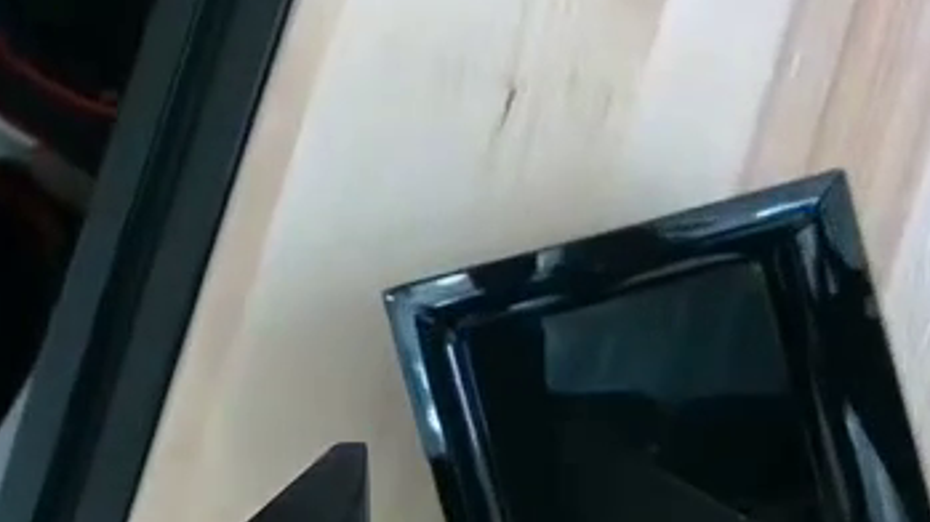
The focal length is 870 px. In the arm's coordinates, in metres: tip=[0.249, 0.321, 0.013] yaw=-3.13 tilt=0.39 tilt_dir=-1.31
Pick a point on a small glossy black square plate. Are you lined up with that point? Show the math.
Small glossy black square plate: at (686, 323)
Spot straight below the gripper: (495, 480)
Error right in the picture ≈ 0.027 m
Error up in the picture ≈ 0.022 m
Picture right, in the arm's axes = (cos(yaw), sin(yaw)) = (cos(-3.13), sin(-3.13)) = (-1.000, -0.012)
Picture up, in the arm's axes = (-sin(yaw), cos(yaw)) = (0.012, -1.000)
Move = error right · picture right + error up · picture up = 0.027 · (-1.000, -0.012) + 0.022 · (0.012, -1.000) = (-0.027, -0.022) m
New position = tip + move = (0.249, 0.321) + (-0.027, -0.022) = (0.222, 0.299) m
Distance to move = √((-0.027)² + (-0.022)²) = 0.035 m
Lined up (within 0.02 m)? 0.035 ≥ 0.02, so no
